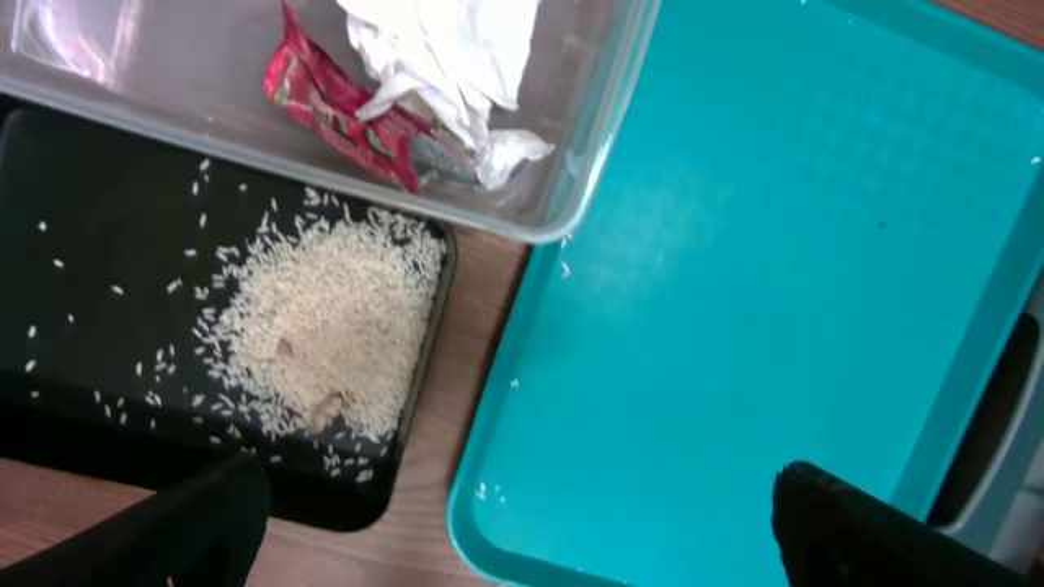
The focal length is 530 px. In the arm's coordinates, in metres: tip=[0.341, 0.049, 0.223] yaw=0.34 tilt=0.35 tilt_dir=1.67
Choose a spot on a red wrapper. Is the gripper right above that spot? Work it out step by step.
Red wrapper: at (310, 88)
Going straight down, the gripper lands at: (492, 308)
Gap right in the picture ≈ -0.087 m
Gap up in the picture ≈ 0.113 m
Picture right, in the arm's axes = (cos(yaw), sin(yaw)) = (cos(0.34), sin(0.34)) = (0.943, 0.333)
Picture up, in the arm's axes = (-sin(yaw), cos(yaw)) = (-0.333, 0.943)
Move = gap right · picture right + gap up · picture up = -0.087 · (0.943, 0.333) + 0.113 · (-0.333, 0.943) = (-0.120, 0.078) m
Goal = tip + move = (0.341, 0.049) + (-0.120, 0.078) = (0.221, 0.127) m
Distance to move = √((-0.120)² + 0.078²) = 0.143 m
Lined up (within 0.02 m)? 0.143 ≥ 0.02, so no
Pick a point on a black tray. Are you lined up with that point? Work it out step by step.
Black tray: at (95, 180)
Going straight down, the gripper lands at: (492, 308)
Gap right in the picture ≈ -0.223 m
Gap up in the picture ≈ 0.074 m
Picture right, in the arm's axes = (cos(yaw), sin(yaw)) = (cos(0.34), sin(0.34)) = (0.943, 0.333)
Picture up, in the arm's axes = (-sin(yaw), cos(yaw)) = (-0.333, 0.943)
Move = gap right · picture right + gap up · picture up = -0.223 · (0.943, 0.333) + 0.074 · (-0.333, 0.943) = (-0.235, -0.004) m
Goal = tip + move = (0.341, 0.049) + (-0.235, -0.004) = (0.106, 0.045) m
Distance to move = √((-0.235)² + (-0.004)²) = 0.235 m
Lined up (within 0.02 m)? 0.235 ≥ 0.02, so no
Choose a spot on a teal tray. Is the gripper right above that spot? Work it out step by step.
Teal tray: at (762, 320)
Going straight down, the gripper lands at: (492, 308)
Gap right in the picture ≈ 0.170 m
Gap up in the picture ≈ -0.008 m
Picture right, in the arm's axes = (cos(yaw), sin(yaw)) = (cos(0.34), sin(0.34)) = (0.943, 0.333)
Picture up, in the arm's axes = (-sin(yaw), cos(yaw)) = (-0.333, 0.943)
Move = gap right · picture right + gap up · picture up = 0.170 · (0.943, 0.333) + (-0.008) · (-0.333, 0.943) = (0.163, 0.049) m
Goal = tip + move = (0.341, 0.049) + (0.163, 0.049) = (0.504, 0.098) m
Distance to move = √(0.163² + 0.049²) = 0.170 m
Lined up (within 0.02 m)? 0.170 ≥ 0.02, so no
